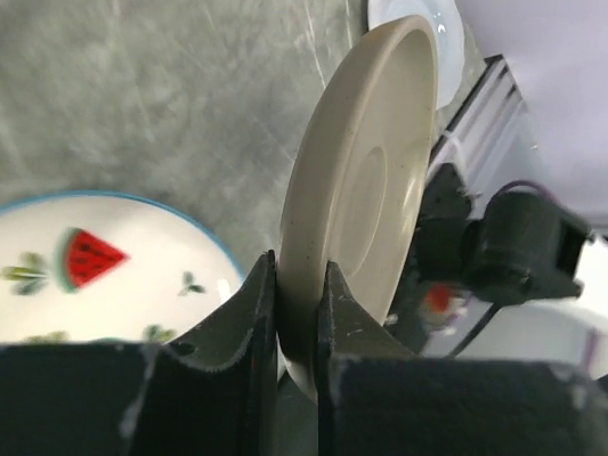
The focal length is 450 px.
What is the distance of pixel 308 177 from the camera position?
0.108 m

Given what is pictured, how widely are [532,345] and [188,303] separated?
0.487m

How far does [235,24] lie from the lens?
320mm

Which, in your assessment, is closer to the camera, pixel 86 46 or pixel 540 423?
pixel 540 423

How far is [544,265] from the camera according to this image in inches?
12.35

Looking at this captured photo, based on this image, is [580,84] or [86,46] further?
[580,84]

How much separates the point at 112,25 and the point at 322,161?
228mm

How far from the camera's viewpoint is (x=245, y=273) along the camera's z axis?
0.329 meters

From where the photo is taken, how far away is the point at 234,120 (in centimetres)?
32.1

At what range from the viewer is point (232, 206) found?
12.67 inches

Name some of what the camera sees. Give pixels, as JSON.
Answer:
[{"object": "pale white plate", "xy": [422, 8]}]

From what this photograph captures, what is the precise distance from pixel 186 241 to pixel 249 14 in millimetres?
174

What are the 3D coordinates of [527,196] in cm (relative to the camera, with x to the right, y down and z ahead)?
(17.2, -2.4, 33.5)

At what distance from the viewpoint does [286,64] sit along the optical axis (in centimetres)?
34.8

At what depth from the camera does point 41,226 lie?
0.784 ft

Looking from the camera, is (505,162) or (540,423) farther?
(505,162)

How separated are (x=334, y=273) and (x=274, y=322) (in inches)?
1.35

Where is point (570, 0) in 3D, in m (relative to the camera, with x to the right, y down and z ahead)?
(0.289, -0.246, 0.459)
